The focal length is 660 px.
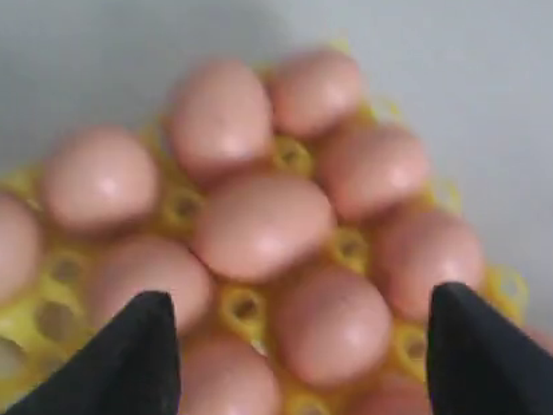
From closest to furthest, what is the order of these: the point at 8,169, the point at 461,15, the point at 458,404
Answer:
the point at 458,404 → the point at 8,169 → the point at 461,15

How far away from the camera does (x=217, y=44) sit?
33.6 centimetres

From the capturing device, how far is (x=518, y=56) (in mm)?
360

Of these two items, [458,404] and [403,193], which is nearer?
[458,404]

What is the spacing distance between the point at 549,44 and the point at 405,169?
0.174 m

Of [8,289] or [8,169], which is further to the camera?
[8,169]

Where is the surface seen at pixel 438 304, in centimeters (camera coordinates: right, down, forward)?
(2.7, 1.6, 11.1)

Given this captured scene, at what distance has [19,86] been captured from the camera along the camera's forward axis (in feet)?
1.030

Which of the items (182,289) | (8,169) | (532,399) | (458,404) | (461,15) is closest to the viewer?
(532,399)

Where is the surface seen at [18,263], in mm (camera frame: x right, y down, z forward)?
(-89, 19, 235)

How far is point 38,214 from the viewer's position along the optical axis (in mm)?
251

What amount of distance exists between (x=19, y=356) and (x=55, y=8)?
177 millimetres

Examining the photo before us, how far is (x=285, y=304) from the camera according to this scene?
0.239 m

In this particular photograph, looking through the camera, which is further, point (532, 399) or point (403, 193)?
point (403, 193)

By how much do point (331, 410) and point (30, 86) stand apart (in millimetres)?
202

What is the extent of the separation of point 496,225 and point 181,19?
0.191 metres

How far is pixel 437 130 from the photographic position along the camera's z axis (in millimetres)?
338

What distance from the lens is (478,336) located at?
0.313 ft

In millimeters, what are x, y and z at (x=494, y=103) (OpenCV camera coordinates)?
(117, -55, 348)

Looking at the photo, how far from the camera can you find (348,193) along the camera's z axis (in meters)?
0.256

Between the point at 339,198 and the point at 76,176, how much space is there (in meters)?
0.098

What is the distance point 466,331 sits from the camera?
98mm

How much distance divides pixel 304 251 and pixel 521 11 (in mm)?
224
